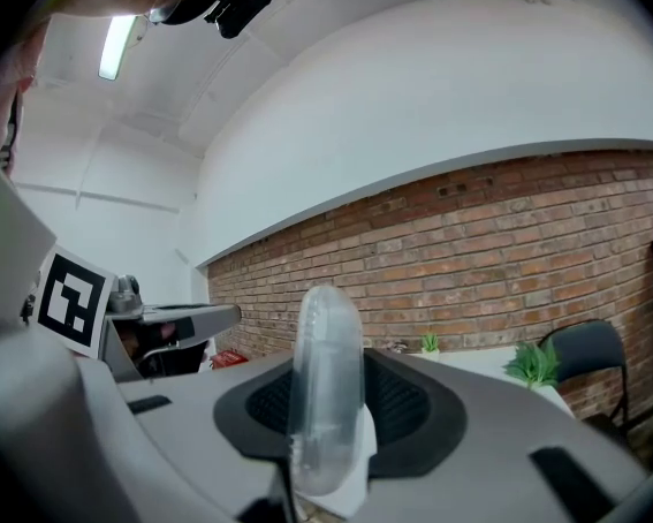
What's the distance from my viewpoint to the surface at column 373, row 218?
That's 29 in.

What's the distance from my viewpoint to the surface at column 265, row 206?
That's 38 in.

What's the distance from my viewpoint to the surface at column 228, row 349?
That's 60 in.

